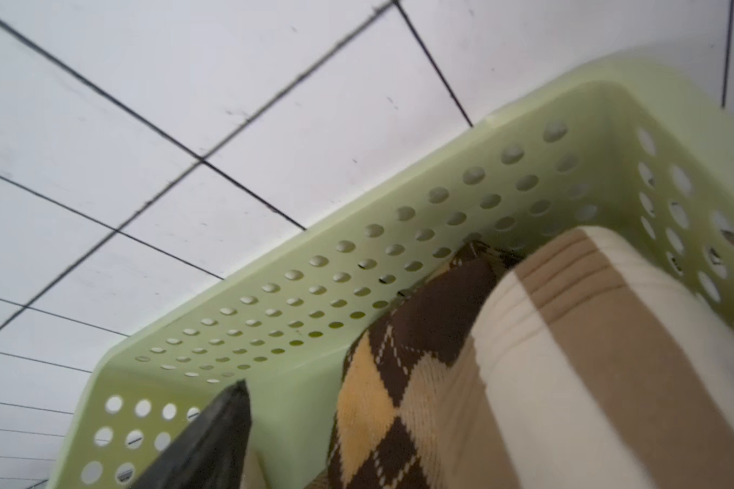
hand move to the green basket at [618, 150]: right: 7.9 centimetres, up: 4.6 centimetres, forward: 5.4 centimetres
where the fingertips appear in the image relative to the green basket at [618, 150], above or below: below
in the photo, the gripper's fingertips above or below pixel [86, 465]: above
